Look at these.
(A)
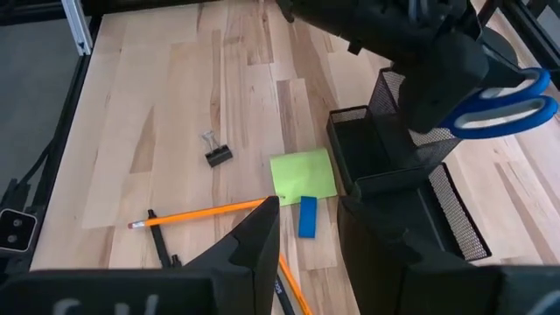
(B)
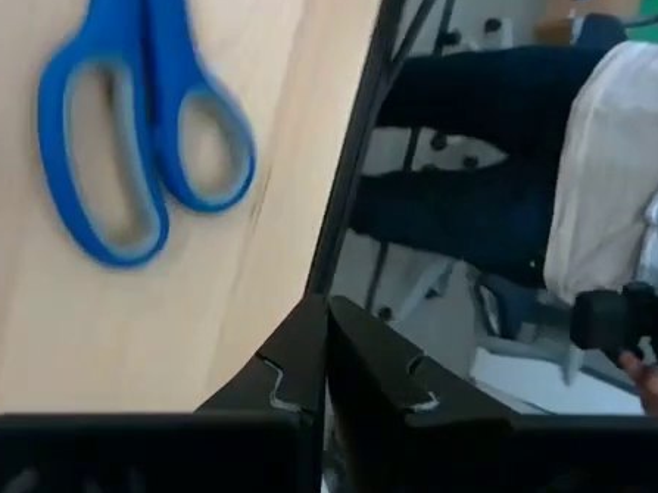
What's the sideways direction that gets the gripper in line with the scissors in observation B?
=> left
